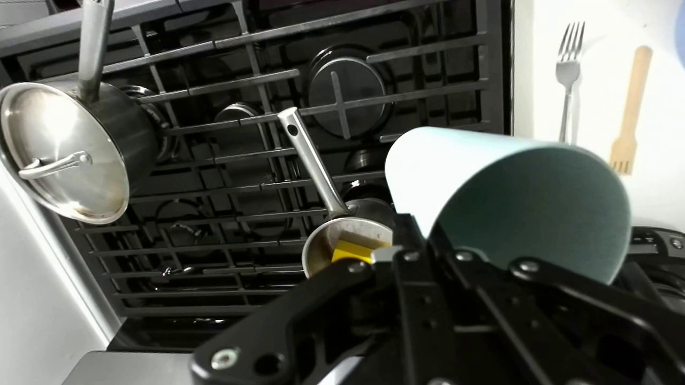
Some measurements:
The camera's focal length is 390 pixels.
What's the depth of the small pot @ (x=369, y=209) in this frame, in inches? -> I'd say 20.8 inches.
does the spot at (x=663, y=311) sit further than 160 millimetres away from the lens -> No.
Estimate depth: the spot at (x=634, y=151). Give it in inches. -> Roughly 19.6 inches.
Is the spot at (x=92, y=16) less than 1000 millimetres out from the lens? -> Yes.
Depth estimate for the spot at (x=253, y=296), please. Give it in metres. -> Depth: 0.739 metres.
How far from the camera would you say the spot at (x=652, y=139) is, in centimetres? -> The depth is 48.7 centimetres.
